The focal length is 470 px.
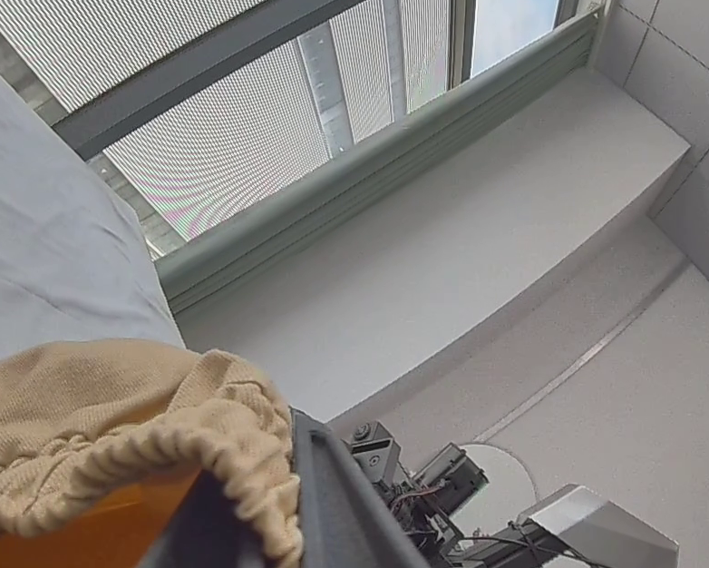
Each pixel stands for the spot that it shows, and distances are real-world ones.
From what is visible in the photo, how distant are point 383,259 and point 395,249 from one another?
8.1 centimetres

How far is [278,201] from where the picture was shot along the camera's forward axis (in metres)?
1.91

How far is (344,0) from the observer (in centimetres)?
135.4

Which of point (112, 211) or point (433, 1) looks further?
point (433, 1)

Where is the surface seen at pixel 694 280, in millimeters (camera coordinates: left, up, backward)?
(-2156, -72, -2720)

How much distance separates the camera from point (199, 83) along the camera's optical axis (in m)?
1.30

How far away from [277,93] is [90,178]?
0.73 meters

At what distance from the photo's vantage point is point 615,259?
110.85 inches

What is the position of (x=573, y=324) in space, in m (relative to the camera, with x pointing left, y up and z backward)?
(-1.282, -0.267, -2.726)

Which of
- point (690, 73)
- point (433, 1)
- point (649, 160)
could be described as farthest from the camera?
point (649, 160)

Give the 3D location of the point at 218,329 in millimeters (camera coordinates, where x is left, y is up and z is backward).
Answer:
(631, -227, -2162)

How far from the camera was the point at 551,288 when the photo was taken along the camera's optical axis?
2.54 meters

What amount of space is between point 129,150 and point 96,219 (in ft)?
1.26

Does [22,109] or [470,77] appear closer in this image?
[22,109]

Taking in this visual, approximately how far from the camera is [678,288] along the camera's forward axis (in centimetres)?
272.3

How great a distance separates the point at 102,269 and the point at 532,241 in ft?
6.19

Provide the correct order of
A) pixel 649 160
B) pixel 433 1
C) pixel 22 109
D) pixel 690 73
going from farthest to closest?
1. pixel 649 160
2. pixel 690 73
3. pixel 433 1
4. pixel 22 109

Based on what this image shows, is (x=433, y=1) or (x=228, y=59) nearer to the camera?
(x=228, y=59)

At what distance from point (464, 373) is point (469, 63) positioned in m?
1.66

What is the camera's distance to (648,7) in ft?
6.27

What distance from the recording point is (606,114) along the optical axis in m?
2.40

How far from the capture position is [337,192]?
204.9 centimetres

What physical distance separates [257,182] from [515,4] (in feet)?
4.97
